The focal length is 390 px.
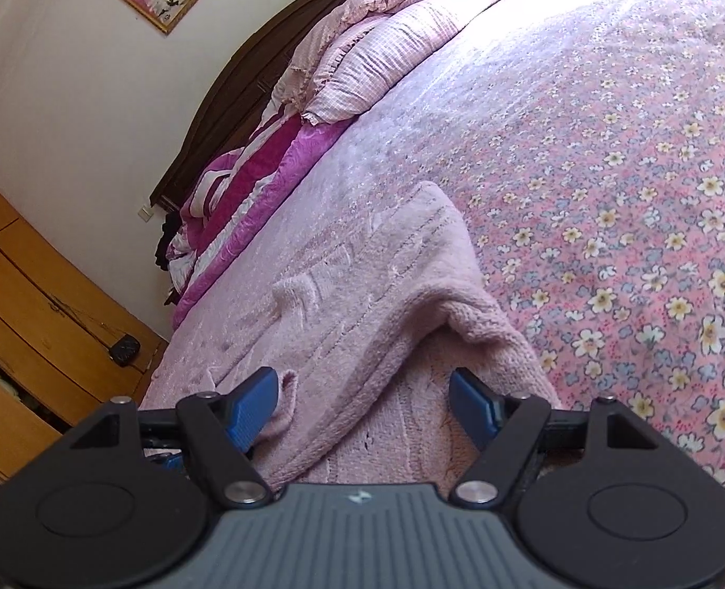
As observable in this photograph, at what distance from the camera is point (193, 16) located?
5.294ft

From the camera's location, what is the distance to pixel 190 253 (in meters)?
2.040

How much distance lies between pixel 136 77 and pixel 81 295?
1531mm

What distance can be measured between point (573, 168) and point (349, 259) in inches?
7.60

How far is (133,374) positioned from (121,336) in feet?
0.983

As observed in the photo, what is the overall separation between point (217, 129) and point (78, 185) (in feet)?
3.732

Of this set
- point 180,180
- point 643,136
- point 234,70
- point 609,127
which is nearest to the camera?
point 643,136

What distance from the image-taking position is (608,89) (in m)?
0.205

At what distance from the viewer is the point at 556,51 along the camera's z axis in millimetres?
314

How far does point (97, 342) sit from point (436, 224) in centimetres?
269.3

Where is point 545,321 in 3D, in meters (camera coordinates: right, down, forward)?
(0.074, 0.011, 0.146)

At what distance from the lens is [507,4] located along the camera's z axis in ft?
2.552

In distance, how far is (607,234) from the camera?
14.5 centimetres

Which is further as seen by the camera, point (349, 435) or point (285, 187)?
point (285, 187)

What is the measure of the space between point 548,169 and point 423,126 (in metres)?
0.324

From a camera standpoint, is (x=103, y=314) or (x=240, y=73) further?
(x=103, y=314)

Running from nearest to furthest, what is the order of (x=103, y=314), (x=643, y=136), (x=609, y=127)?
(x=643, y=136), (x=609, y=127), (x=103, y=314)

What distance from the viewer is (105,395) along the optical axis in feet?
6.547

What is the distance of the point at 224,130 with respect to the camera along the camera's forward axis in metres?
1.902

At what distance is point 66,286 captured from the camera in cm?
219.1

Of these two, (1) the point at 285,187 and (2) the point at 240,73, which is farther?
(2) the point at 240,73

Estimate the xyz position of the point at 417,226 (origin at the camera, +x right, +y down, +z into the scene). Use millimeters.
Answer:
(36, -45, 254)

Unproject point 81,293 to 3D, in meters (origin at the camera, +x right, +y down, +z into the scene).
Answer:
(-2.005, 0.010, 2.264)
